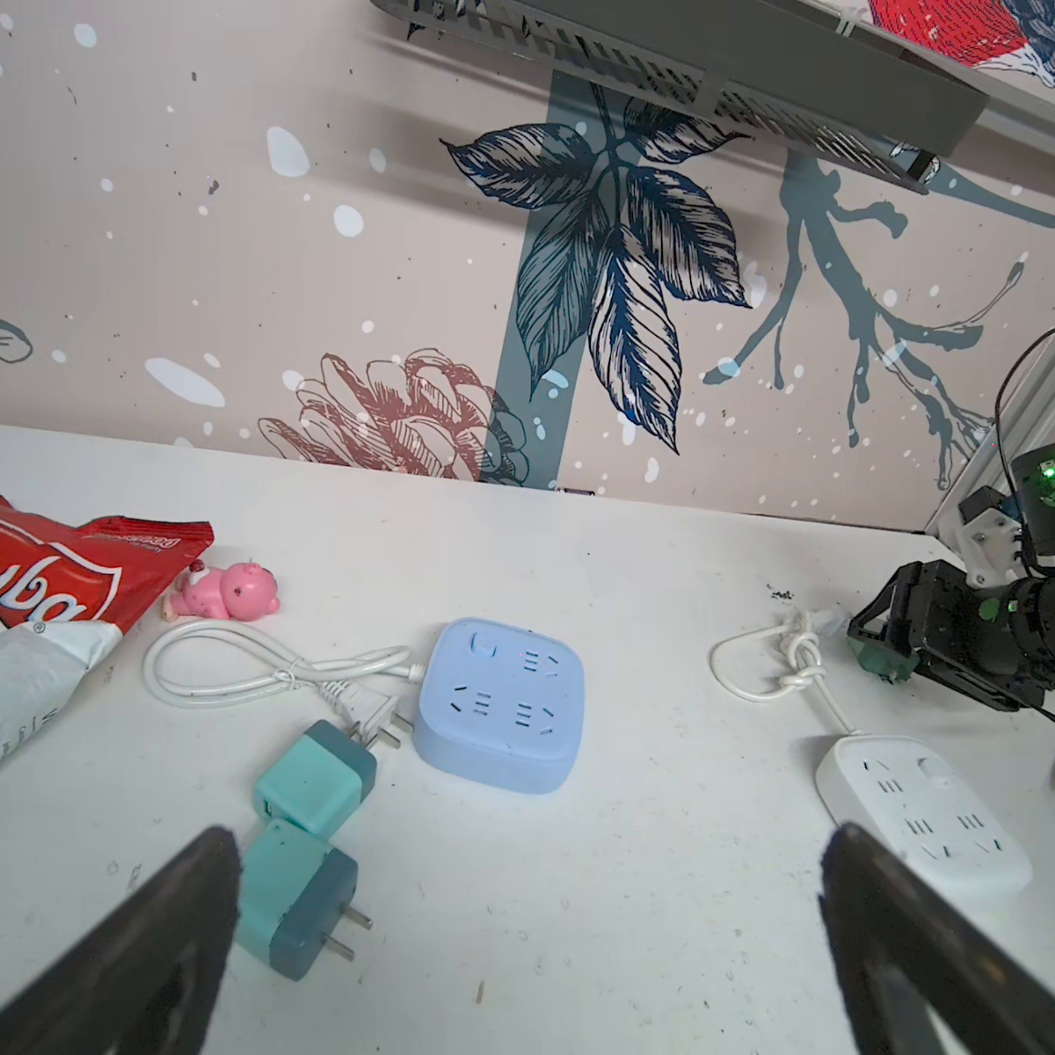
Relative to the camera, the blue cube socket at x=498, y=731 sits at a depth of 0.33 metres.
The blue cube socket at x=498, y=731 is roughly 0.10 metres across.
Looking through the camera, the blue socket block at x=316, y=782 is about 0.29 metres away.
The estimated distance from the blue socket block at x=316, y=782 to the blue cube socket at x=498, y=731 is 0.10 metres.
